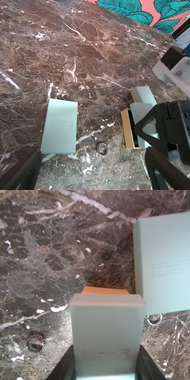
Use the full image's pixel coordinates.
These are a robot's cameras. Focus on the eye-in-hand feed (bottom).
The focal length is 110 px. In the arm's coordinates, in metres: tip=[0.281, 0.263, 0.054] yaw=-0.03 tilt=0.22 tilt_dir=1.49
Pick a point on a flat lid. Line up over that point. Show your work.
Flat lid: at (167, 260)
Going straight down, the gripper lands at: (105, 348)
Error right in the picture ≈ 0.050 m
Error up in the picture ≈ 0.072 m
Picture right, in the arm's axes = (cos(yaw), sin(yaw)) = (cos(-0.03), sin(-0.03)) = (1.000, -0.030)
Picture up, in the arm's axes = (-sin(yaw), cos(yaw)) = (0.030, 1.000)
Move = error right × picture right + error up × picture up = 0.050 × (1.000, -0.030) + 0.072 × (0.030, 1.000) = (0.052, 0.070) m
Target = tip + move = (0.281, 0.263) + (0.052, 0.070) = (0.333, 0.333) m
Length of the move = √(0.052² + 0.070²) = 0.087 m
Lined up before moving (within 0.02 m)? 0.087 ≥ 0.02, so no
